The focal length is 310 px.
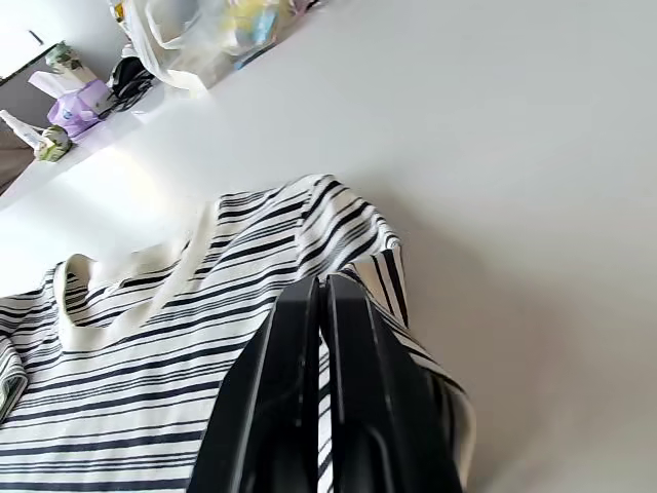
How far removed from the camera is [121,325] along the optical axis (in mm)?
193

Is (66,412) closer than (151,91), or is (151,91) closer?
(66,412)

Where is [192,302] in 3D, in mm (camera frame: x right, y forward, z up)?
(-77, 179, -21)

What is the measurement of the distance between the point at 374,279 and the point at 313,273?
36 mm

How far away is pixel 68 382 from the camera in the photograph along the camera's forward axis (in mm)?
187

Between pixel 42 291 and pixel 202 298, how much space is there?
0.19 meters

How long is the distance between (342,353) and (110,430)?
0.500ft

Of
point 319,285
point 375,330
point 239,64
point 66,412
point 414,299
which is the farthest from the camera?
point 239,64

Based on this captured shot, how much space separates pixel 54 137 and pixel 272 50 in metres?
0.59

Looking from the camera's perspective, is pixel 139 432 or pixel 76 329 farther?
pixel 76 329

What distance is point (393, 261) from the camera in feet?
0.39

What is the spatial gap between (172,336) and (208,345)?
1.15 inches

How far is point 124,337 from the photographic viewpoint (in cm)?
18.7

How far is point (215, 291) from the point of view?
6.88 inches

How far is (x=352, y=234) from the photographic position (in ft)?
0.46

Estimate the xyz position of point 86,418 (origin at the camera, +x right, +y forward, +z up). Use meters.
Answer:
(-0.127, 0.163, -0.081)

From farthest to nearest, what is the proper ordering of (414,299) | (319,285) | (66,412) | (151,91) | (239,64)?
1. (151,91)
2. (239,64)
3. (66,412)
4. (414,299)
5. (319,285)

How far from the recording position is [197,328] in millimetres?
166

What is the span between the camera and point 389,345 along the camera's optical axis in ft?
0.22

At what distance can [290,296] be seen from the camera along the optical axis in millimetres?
82

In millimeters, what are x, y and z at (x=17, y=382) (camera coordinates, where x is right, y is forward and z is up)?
(-205, 203, -78)

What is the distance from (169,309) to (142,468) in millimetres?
80

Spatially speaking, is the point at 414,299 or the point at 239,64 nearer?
the point at 414,299
